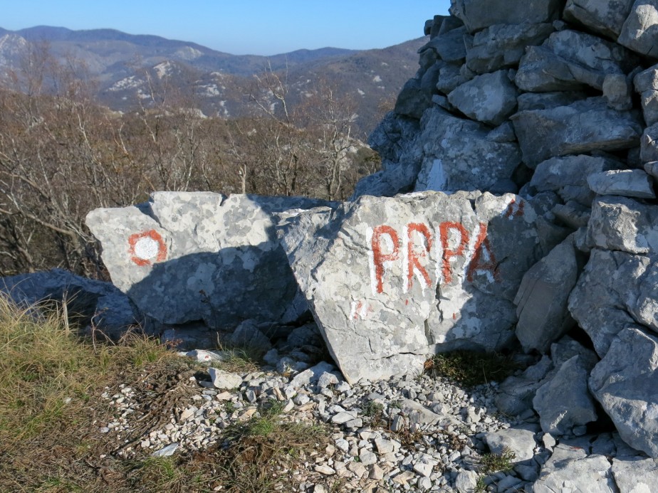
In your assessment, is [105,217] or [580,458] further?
[105,217]

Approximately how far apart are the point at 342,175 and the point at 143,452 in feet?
31.8

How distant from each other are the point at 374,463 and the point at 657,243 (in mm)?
2170

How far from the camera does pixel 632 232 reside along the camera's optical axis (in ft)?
11.2

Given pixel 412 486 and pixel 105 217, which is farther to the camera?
pixel 105 217

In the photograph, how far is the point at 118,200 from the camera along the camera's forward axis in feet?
33.5

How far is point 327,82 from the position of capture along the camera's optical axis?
44.5ft

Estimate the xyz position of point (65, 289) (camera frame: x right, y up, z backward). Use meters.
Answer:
(-2.72, -0.44, -5.58)

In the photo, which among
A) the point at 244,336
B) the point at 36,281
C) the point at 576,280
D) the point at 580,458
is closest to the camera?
the point at 580,458

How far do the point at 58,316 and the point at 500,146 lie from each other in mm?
4203

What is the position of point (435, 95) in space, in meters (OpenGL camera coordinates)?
(1.14, 1.62, -5.83)

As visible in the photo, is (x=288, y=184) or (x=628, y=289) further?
(x=288, y=184)

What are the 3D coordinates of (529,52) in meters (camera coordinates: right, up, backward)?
(1.74, 1.68, -4.73)

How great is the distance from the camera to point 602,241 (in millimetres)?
3520

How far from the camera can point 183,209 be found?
488 centimetres

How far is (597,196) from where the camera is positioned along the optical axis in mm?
3657

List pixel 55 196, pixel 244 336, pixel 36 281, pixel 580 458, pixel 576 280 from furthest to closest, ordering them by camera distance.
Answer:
pixel 55 196 → pixel 36 281 → pixel 244 336 → pixel 576 280 → pixel 580 458

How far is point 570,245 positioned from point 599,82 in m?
1.48

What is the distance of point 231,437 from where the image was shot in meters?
3.30

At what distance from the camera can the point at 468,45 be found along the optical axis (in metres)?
5.44

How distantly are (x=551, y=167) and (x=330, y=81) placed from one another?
11.2 m

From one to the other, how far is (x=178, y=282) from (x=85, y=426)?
158cm

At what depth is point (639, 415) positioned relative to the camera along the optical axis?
2.90 metres
